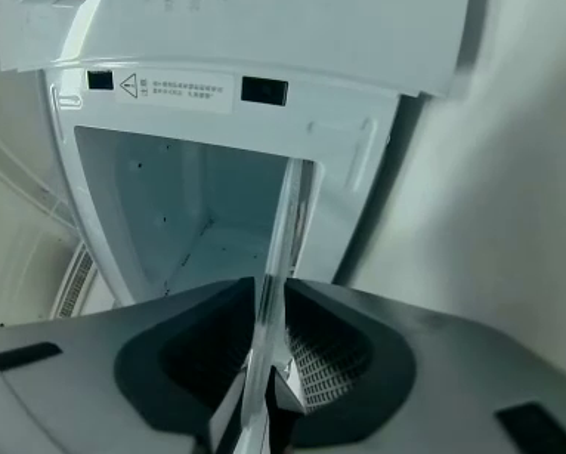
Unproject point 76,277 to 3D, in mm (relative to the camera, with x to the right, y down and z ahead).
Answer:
(-2346, 710, 2028)

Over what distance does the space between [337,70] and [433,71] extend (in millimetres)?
32

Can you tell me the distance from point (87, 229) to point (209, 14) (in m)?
0.21

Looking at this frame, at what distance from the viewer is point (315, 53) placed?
0.05 m

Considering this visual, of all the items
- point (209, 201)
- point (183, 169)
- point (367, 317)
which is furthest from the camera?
point (209, 201)

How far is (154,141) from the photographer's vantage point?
0.788ft

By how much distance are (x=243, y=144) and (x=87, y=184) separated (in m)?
0.14

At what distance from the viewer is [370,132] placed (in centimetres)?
9.6

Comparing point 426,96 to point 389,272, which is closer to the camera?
point 426,96

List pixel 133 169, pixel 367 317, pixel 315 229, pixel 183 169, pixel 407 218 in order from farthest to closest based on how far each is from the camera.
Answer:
pixel 183 169, pixel 133 169, pixel 315 229, pixel 407 218, pixel 367 317

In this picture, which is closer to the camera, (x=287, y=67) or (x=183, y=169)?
(x=287, y=67)

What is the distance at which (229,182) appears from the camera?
0.41 m

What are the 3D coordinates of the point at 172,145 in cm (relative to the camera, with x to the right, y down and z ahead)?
(-16.4, -11.5, 28.9)

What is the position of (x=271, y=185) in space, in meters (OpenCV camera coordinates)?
(-0.021, -0.075, 0.404)

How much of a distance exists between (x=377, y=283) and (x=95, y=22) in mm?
195

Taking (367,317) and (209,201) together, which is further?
(209,201)

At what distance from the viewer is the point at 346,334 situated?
77mm

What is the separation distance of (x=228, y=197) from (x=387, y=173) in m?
0.35

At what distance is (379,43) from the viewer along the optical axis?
49mm

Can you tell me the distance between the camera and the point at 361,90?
3.29 inches

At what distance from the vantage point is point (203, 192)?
41.6 centimetres

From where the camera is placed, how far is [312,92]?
8.6 centimetres

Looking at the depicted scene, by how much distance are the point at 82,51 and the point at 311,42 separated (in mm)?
95
